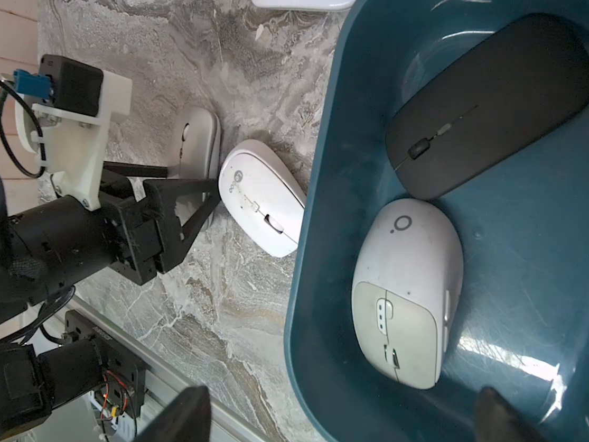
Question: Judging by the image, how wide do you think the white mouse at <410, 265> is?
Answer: about 6.3 cm

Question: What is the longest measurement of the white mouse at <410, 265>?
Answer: about 10.5 cm

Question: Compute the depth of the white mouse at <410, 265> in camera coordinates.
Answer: about 20.4 cm

